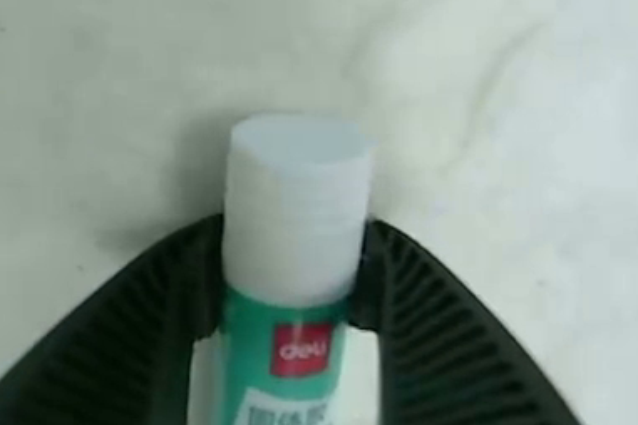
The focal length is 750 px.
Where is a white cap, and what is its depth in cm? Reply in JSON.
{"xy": [297, 174], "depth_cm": 11.5}
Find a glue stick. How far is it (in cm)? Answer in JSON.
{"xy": [288, 387], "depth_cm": 12.3}
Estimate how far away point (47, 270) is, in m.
0.140
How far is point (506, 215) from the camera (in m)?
0.137
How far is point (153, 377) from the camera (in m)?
0.097
